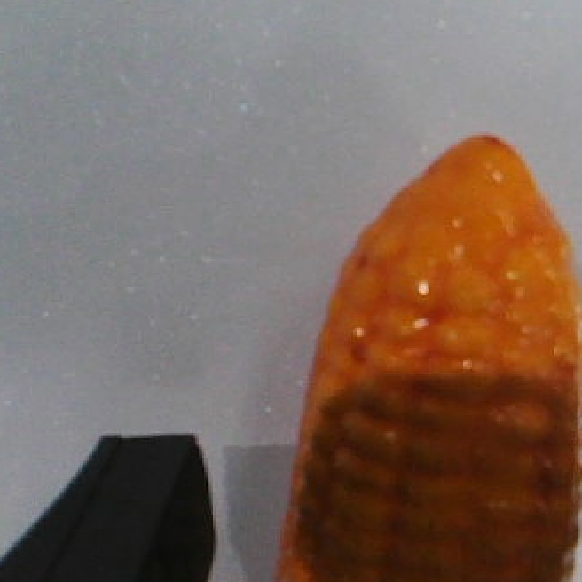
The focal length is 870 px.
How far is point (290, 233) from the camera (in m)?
0.136
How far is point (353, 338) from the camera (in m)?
0.107
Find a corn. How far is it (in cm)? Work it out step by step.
Location: (430, 531)
Opposite edges: (304, 413), (579, 458)
Apparent size = sqrt((579 - 304)^2 + (458 - 413)^2) = 279 px
True size: about 3.5 cm
Depth = focal length * true size / apparent size = 870 * 3.5 / 279 = 10.9 cm
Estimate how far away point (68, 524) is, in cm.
9.3
